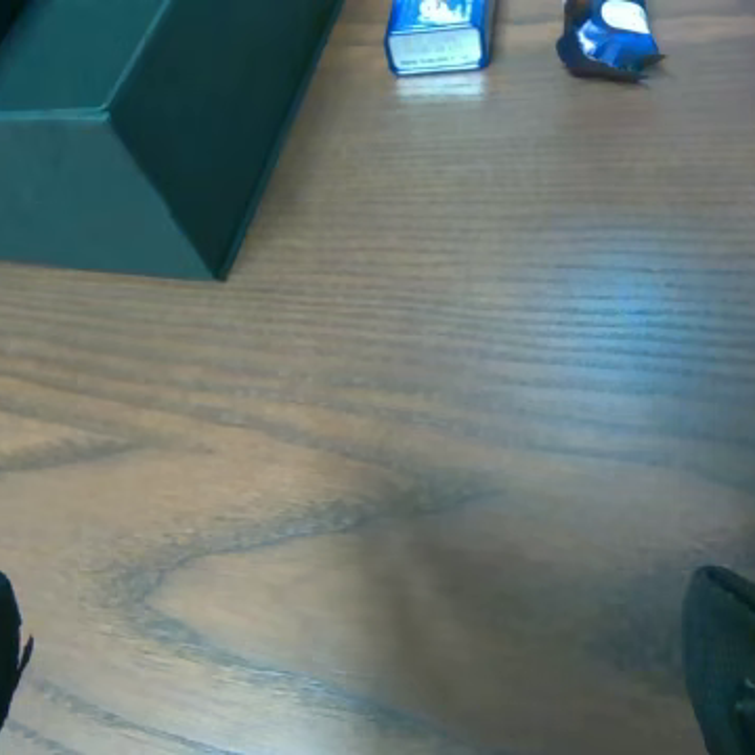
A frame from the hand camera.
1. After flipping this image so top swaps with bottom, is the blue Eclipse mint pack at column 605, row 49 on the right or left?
Right
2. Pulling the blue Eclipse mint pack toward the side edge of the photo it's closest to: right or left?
Right
